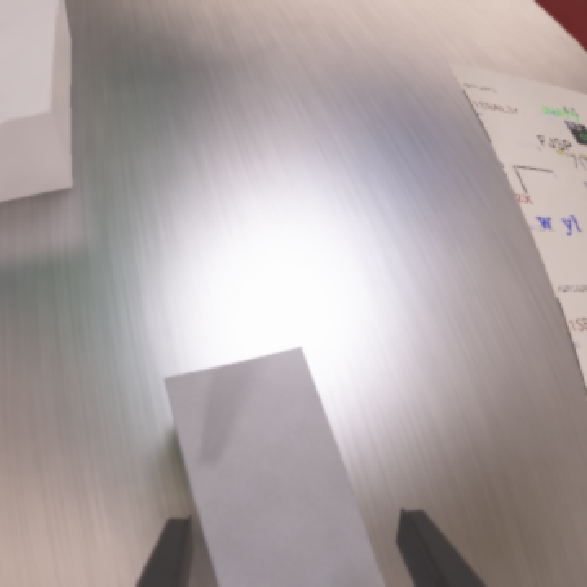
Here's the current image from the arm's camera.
> Does the direction the gripper faces take it within 40 millimeters of the point at <310, 227>? Reply YES or NO.
NO.
> If you want to line up with the point at <2, 429>, is it a left or a right move? Tell me briefly.
Left, as far as I can tell.
> Suppose you drive the end effector forward by 10 millimeters. Would you still come up short of the block seen at <269, 476>? Reply YES or NO.
YES.
> Tell me how much farther the gripper must advance to line up with the point at <310, 227>. Report lengths in millimeters. Tell me briefly.
137 millimeters more.
> What advance is still needed to bring the fingertips level with the point at <2, 429> (millimeters)? Tell me briefly.
About 68 millimeters, forward only.
